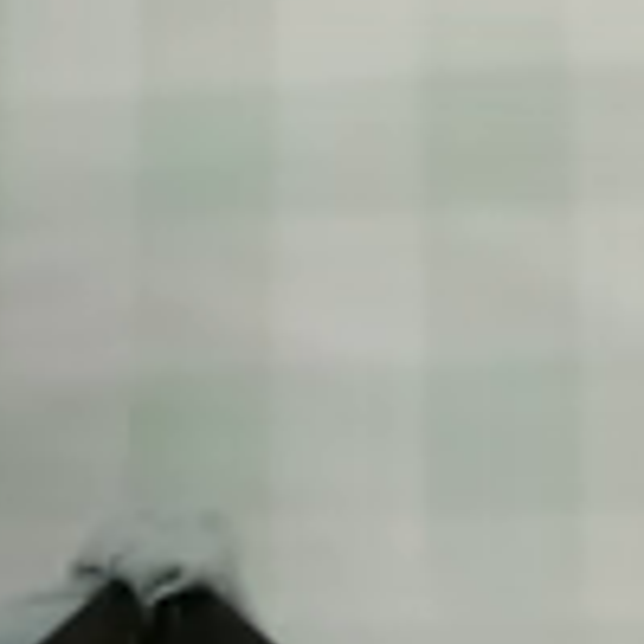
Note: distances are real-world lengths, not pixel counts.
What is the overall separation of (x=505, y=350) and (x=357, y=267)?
45mm

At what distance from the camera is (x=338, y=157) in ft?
1.354

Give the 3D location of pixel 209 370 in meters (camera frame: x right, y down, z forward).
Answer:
(-0.031, 0.013, 0.400)

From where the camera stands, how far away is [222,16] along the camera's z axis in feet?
1.395

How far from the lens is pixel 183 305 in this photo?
405 millimetres

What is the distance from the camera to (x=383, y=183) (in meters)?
0.410

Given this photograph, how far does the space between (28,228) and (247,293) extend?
0.066 meters

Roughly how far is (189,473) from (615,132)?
0.479 ft

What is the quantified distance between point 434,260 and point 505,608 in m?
0.093

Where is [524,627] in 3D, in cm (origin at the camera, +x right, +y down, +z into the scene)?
(5.0, 7.6, 37.8)

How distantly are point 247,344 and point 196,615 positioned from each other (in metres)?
0.228

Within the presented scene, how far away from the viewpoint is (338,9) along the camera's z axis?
1.388 feet

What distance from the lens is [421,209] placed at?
407mm

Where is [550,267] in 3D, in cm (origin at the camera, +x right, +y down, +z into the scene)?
(6.0, -1.4, 40.1)

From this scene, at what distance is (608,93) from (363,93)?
6.5 cm

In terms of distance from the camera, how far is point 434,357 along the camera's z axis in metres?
0.397

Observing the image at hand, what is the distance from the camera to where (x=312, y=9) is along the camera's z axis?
0.424 m

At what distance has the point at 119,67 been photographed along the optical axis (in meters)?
0.424
